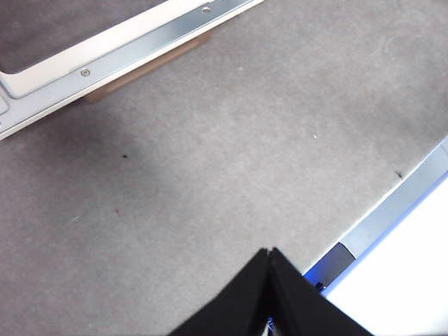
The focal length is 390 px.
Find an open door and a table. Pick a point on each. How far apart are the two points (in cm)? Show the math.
Open door: pixel (115, 46), depth ≈ 32.8 cm
Table: pixel (245, 164), depth ≈ 37.8 cm
Gap across the image ≈ 14.2 cm
Depth gap = 37.8 - 32.8 = 5.0 cm
Distance = sqrt(gap across the image^2 + depth gap^2) = sqrt(14.2^2 + 5.0^2) = 15.1 cm
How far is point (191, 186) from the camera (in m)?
0.359
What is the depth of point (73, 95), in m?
0.309
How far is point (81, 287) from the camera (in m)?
0.315
